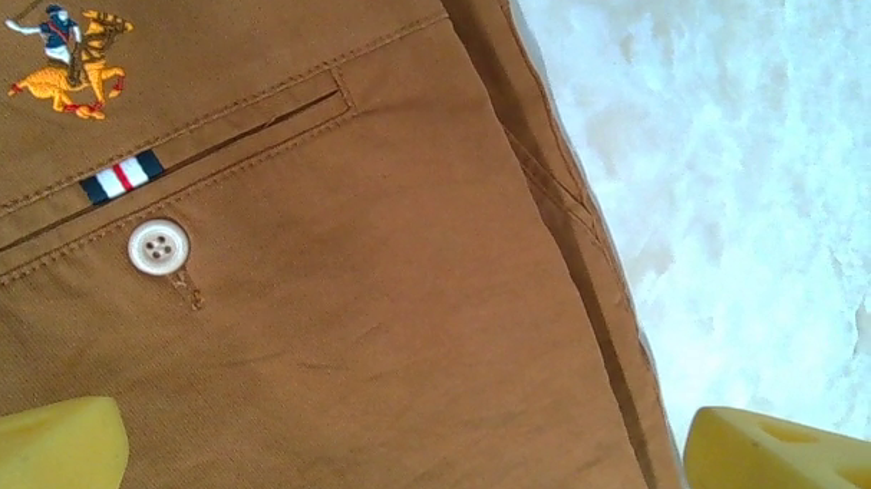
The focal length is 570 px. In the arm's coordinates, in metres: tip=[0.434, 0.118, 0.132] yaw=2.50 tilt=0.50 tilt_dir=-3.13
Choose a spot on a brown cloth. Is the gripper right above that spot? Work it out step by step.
Brown cloth: at (375, 370)
Going straight down, the gripper lands at: (285, 286)
Error right in the picture ≈ 0.031 m
Error up in the picture ≈ -0.033 m
Picture right, in the arm's axes = (cos(yaw), sin(yaw)) = (cos(2.50), sin(2.50)) = (-0.801, 0.598)
Picture up, in the arm's axes = (-sin(yaw), cos(yaw)) = (-0.598, -0.801)
Move = error right * picture right + error up * picture up = 0.031 * (-0.801, 0.598) + (-0.033) * (-0.598, -0.801) = (-0.005, 0.045) m
Goal = tip + move = (0.434, 0.118) + (-0.005, 0.045) = (0.429, 0.163) m
Distance to move = sqrt((-0.005)^2 + 0.045^2) = 0.045 m
Lined up (within 0.02 m)? 0.045 >= 0.02, so no
